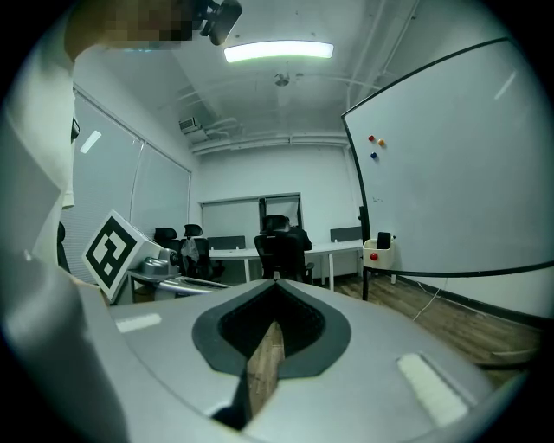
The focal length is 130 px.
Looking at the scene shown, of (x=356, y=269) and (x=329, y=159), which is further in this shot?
(x=329, y=159)

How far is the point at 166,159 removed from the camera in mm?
1672

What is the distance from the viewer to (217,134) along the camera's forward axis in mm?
2245

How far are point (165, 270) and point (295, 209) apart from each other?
2.64m

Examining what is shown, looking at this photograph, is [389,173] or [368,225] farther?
[368,225]

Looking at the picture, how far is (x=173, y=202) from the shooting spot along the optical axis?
1.90 metres

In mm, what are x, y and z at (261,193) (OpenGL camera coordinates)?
(-305, 500, -2539)

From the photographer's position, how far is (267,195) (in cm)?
255.4

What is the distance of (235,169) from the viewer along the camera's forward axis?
257.5 centimetres

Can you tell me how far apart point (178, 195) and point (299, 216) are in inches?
92.96

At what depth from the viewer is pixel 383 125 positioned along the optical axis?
1.464ft

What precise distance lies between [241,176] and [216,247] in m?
1.51

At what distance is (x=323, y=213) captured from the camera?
8.131 feet

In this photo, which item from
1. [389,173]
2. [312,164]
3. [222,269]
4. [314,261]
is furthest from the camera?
[312,164]

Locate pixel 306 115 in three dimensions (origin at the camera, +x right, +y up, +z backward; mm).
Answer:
(629, 2199, -2329)

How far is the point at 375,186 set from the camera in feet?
1.74

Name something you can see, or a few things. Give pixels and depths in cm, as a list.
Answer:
- box (381, 252): 42.9 cm

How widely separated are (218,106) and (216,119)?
1.012 ft
